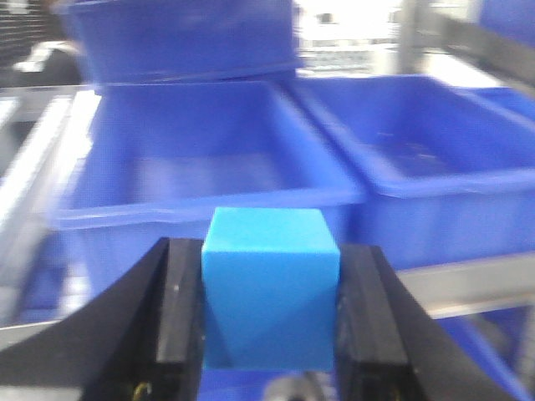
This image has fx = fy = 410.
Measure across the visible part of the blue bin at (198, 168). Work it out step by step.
True span ≈ 37.1 cm
Edge pixels: (60, 198), (322, 142)
Span in pixels = √((322 − 60)² + (198 − 142)²) = 268 px
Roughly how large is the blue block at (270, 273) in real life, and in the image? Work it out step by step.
True span ≈ 4.4 cm
Edge pixels: (269, 369), (271, 209)
Span in pixels = √((271 − 269)² + (369 − 209)²) = 160 px
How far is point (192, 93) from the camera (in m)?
0.85
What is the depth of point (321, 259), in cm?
10.2
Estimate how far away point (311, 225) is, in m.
0.12
